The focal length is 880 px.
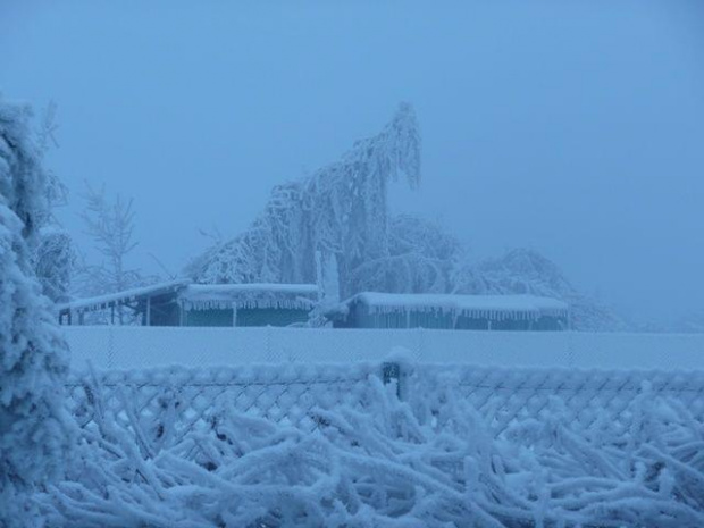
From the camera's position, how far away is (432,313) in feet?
75.7

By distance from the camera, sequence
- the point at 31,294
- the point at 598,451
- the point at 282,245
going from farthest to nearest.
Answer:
1. the point at 282,245
2. the point at 598,451
3. the point at 31,294

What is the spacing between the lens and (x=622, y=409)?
391 centimetres

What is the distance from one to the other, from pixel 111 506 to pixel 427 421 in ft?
3.73

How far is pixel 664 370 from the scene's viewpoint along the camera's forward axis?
398 cm

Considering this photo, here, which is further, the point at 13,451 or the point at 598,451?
the point at 598,451

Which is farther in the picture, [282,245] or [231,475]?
[282,245]

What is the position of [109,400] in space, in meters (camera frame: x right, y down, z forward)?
(-0.87, 0.49, 3.15)

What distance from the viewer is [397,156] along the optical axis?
31.9 metres

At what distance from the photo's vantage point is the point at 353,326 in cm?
2491

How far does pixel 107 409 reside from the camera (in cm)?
303

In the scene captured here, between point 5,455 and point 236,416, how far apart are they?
52cm

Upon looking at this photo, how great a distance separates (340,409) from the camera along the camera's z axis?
7.18ft

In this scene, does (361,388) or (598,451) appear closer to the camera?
(598,451)

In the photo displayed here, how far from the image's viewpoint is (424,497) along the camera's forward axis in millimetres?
1895

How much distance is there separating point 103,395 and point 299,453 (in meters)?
1.33

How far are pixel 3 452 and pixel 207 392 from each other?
1.67 metres

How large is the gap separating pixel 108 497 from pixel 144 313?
2269 centimetres

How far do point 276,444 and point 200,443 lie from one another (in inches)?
11.4

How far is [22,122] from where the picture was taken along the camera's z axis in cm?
192

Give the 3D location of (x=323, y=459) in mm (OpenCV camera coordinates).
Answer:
(-66, 442, 1994)

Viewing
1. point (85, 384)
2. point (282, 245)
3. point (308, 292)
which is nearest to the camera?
point (85, 384)

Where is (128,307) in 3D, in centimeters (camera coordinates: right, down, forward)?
(-642, 124, 2534)
